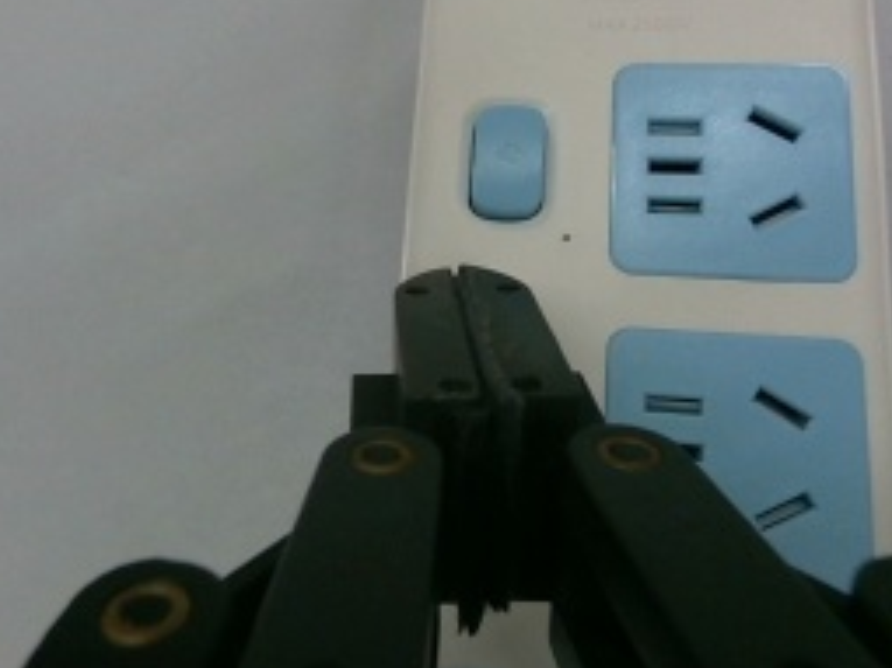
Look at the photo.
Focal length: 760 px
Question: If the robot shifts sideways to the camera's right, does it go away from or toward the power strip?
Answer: toward

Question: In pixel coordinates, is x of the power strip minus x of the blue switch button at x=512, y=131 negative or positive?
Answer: positive

